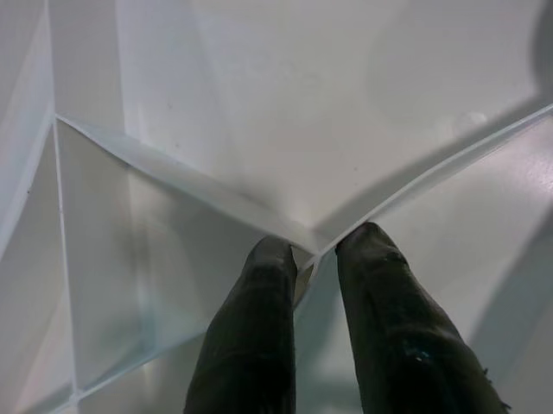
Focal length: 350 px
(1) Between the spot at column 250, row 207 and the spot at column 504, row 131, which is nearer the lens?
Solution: the spot at column 504, row 131
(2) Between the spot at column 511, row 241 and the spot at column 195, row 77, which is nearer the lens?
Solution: the spot at column 511, row 241
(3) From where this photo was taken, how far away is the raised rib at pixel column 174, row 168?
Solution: 5.1 inches
